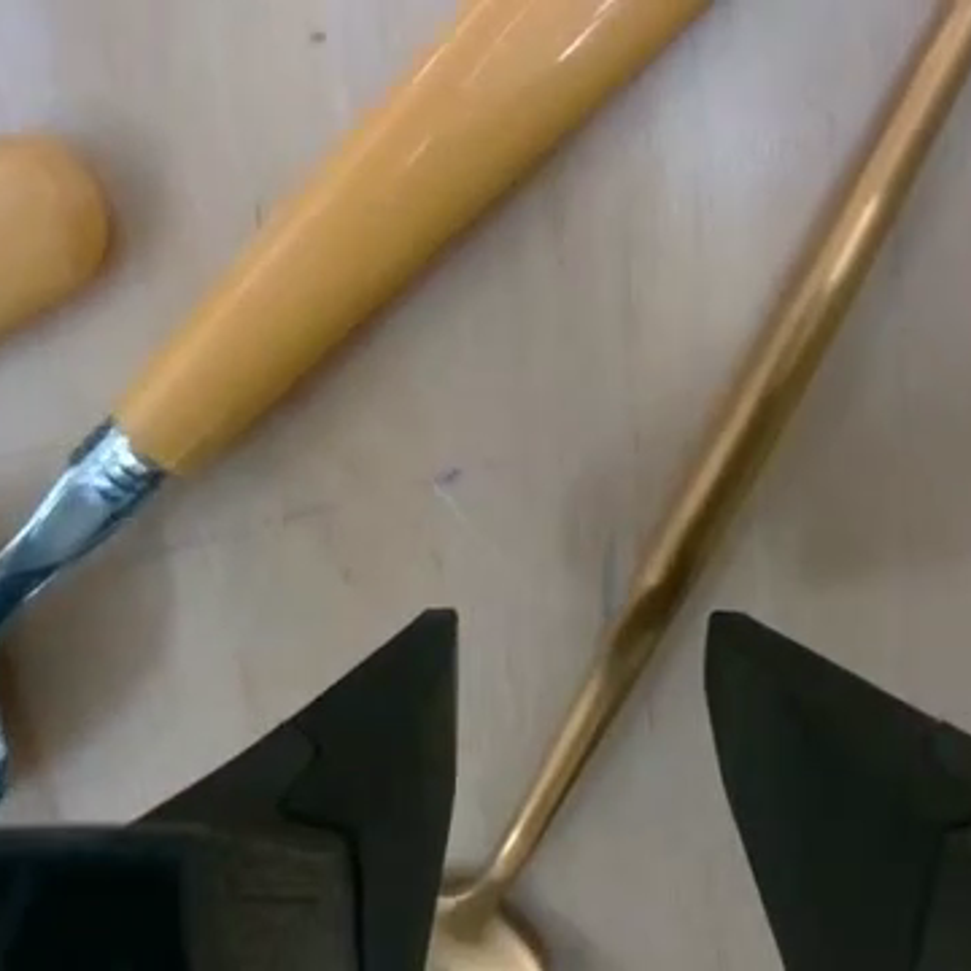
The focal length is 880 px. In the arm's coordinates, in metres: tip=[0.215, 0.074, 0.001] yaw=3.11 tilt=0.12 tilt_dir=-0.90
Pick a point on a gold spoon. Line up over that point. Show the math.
Gold spoon: at (856, 227)
Where the gripper would land: (587, 611)
Gap right in the picture ~ 0.031 m
Gap up in the picture ~ 0.050 m
Picture right, in the arm's axes = (cos(yaw), sin(yaw)) = (cos(3.11), sin(3.11)) = (-1.000, 0.032)
Picture up, in the arm's axes = (-sin(yaw), cos(yaw)) = (-0.032, -1.000)
Move = gap right * picture right + gap up * picture up = 0.031 * (-1.000, 0.032) + 0.050 * (-0.032, -1.000) = (-0.033, -0.049) m
New position = tip + move = (0.215, 0.074) + (-0.033, -0.049) = (0.182, 0.025) m
Distance to move = sqrt((-0.033)**2 + (-0.049)**2) = 0.059 m
Lined up before the move (within 0.02 m)? 0.059 >= 0.02, so no
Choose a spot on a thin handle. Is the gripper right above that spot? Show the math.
Thin handle: at (532, 57)
Where the gripper would land: (587, 611)
Gap right in the picture ~ -0.007 m
Gap up in the picture ~ 0.068 m
Picture right, in the arm's axes = (cos(yaw), sin(yaw)) = (cos(3.11), sin(3.11)) = (-1.000, 0.032)
Picture up, in the arm's axes = (-sin(yaw), cos(yaw)) = (-0.032, -1.000)
Move = gap right * picture right + gap up * picture up = -0.007 * (-1.000, 0.032) + 0.068 * (-0.032, -1.000) = (0.005, -0.068) m
New position = tip + move = (0.215, 0.074) + (0.005, -0.068) = (0.220, 0.006) m
Distance to move = sqrt(0.005**2 + (-0.068)**2) = 0.068 m
Lined up (within 0.02 m)? 0.068 >= 0.02, so no
